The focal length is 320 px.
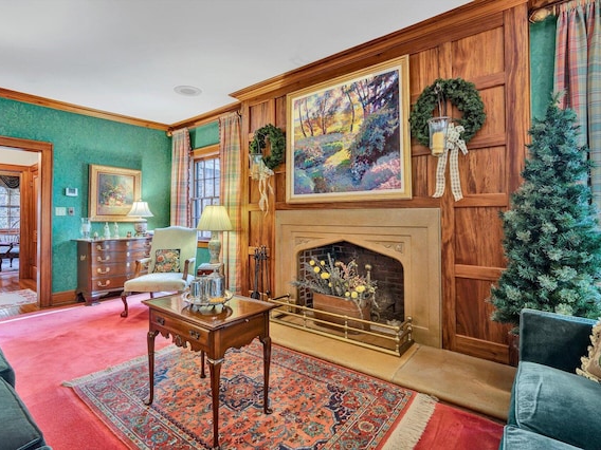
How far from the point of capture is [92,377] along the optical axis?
2.38 meters

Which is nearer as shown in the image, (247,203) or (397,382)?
(397,382)

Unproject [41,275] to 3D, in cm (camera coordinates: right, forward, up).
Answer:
(-356, 433, -69)

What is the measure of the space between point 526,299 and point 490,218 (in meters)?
0.73

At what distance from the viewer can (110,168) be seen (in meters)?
4.96

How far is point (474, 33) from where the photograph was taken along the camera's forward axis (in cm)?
262

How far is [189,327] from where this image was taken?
70.3 inches

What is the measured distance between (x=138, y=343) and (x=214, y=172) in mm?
3108

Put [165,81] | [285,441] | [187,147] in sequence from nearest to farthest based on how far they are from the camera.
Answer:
[285,441] → [165,81] → [187,147]

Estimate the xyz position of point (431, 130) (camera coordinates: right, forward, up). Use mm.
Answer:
(1099, 2659, 796)

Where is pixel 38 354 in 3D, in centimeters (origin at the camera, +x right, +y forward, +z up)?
(-235, 282, -116)

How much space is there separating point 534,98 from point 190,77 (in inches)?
136

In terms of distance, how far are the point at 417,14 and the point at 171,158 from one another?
14.9ft

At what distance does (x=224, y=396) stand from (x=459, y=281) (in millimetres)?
2051

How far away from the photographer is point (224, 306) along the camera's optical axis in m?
1.99

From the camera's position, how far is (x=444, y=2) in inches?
98.2

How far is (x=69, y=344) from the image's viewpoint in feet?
9.94

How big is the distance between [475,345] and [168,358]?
2568 millimetres

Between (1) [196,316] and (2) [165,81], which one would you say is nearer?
(1) [196,316]

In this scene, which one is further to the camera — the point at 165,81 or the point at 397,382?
the point at 165,81

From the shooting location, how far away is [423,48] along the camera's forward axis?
2.85 m

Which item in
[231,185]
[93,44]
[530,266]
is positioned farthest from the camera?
[231,185]

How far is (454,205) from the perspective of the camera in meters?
2.69
